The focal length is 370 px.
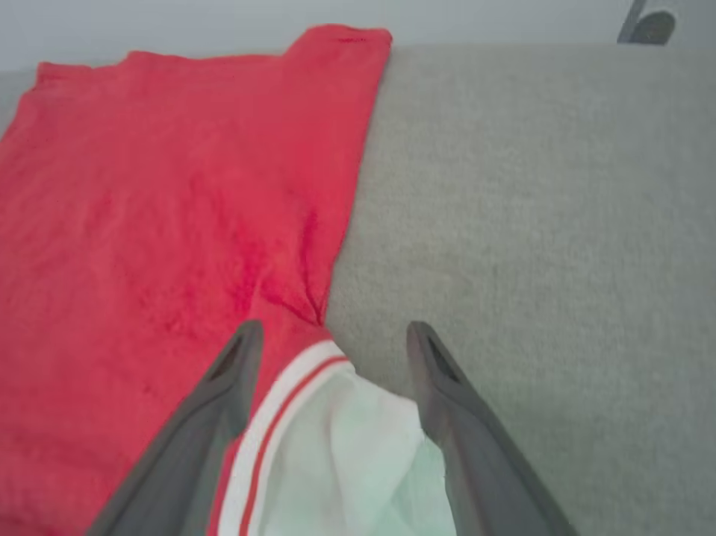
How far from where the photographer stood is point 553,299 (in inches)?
7.50

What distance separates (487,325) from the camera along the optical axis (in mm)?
188

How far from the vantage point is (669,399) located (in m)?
0.168

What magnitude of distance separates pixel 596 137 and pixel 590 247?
8.0cm

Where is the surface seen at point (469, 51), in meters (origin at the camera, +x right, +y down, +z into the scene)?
(0.086, -0.167, 0.290)

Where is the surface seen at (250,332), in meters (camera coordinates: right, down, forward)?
(-0.029, 0.018, 0.099)

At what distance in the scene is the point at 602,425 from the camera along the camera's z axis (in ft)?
0.544

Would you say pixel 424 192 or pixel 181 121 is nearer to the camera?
pixel 424 192

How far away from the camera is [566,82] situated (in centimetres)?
26.0

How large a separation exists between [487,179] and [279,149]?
0.450 ft

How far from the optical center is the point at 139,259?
0.220 metres

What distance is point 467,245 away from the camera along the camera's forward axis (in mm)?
207

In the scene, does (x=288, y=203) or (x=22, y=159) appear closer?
(x=288, y=203)

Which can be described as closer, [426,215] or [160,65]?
[426,215]

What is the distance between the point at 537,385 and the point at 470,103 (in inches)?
7.28

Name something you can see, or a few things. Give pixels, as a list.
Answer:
- sleeve (346, 447)

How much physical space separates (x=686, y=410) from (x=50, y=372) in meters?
0.319

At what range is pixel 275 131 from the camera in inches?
10.39
